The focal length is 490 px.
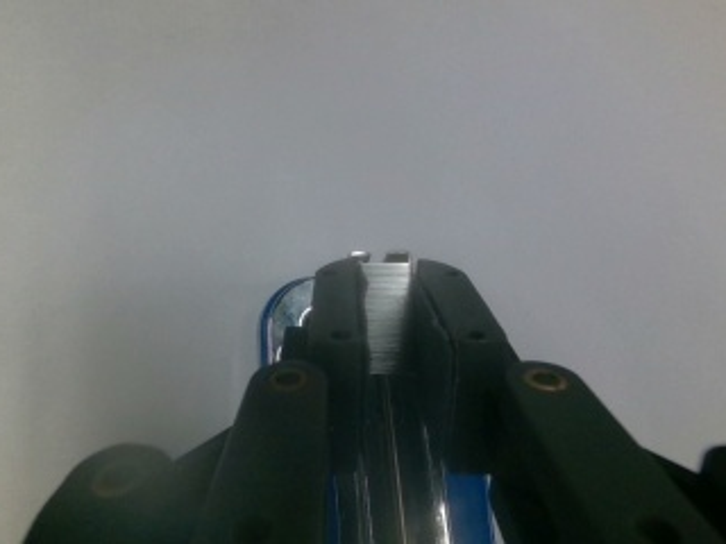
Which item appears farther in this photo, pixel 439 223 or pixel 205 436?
pixel 439 223

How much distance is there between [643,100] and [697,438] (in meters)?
0.126

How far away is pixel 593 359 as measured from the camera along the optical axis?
0.503 feet

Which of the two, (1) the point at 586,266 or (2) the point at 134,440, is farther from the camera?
(1) the point at 586,266

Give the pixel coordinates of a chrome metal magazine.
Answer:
[284, 323]

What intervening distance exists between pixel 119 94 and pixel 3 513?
0.133 metres

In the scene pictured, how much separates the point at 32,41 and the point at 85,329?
0.376 feet

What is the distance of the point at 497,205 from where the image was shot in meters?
0.170

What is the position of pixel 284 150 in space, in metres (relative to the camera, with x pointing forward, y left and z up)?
(0.168, 0.027, 0.042)

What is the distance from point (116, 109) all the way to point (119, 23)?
0.041 metres

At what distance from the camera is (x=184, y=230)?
0.500 ft

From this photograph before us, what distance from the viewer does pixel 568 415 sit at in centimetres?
6.2

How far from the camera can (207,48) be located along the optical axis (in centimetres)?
18.1

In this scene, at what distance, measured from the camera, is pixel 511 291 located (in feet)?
0.520

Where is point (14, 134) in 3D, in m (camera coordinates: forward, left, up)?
(0.158, 0.116, 0.046)

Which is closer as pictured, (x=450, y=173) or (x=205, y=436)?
(x=205, y=436)

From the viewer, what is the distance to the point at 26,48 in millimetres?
172

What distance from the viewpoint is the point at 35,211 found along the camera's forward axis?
0.148 meters
